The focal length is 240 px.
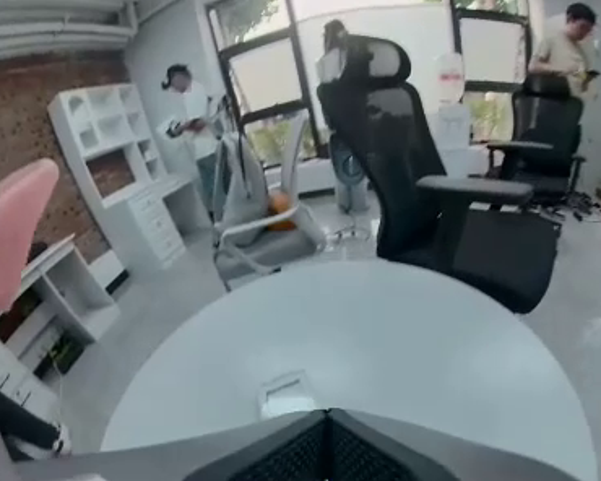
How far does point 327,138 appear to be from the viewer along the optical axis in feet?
9.460

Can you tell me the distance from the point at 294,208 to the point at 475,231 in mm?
642

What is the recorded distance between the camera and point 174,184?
2.672 m

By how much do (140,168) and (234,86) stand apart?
1.421 metres

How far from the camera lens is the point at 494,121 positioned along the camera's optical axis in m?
2.224

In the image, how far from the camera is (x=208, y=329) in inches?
12.48

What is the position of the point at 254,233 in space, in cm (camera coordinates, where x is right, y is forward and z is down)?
(-19.7, 105.8, -3.3)

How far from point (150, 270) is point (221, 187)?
1958 mm

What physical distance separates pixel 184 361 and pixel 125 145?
10.035ft

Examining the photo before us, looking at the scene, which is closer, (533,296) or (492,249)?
(533,296)

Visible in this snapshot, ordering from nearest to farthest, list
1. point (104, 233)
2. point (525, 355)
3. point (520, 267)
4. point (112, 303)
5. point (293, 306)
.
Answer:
point (525, 355) → point (293, 306) → point (520, 267) → point (112, 303) → point (104, 233)

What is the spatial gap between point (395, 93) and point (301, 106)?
226.4 cm

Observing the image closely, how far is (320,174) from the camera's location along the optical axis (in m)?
2.935

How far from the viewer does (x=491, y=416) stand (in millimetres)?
128

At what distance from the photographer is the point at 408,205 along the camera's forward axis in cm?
77.7

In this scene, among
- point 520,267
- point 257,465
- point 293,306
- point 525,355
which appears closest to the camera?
point 257,465

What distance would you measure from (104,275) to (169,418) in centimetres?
273.1

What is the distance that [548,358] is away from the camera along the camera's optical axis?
145 mm

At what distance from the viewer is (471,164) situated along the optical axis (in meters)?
2.083

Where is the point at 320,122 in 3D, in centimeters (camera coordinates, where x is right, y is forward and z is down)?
(21.3, 280.6, -137.5)

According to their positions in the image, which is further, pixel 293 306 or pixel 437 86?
pixel 437 86

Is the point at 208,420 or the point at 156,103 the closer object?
the point at 208,420

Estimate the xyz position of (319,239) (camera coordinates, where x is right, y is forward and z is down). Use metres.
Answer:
(0.077, 1.025, -0.005)
